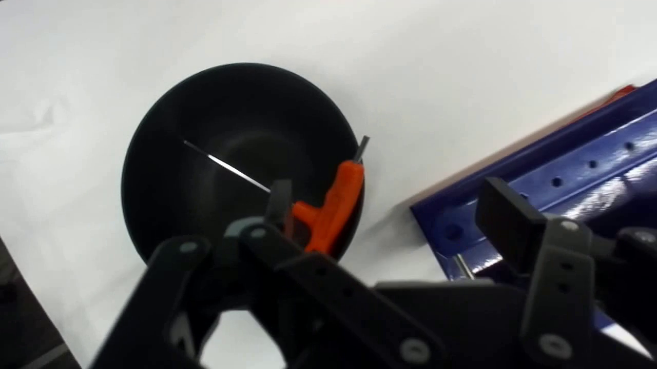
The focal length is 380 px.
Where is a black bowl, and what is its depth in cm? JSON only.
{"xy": [245, 109], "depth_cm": 31.2}
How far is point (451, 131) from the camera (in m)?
0.315
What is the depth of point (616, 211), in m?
0.286
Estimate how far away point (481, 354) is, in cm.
7.4
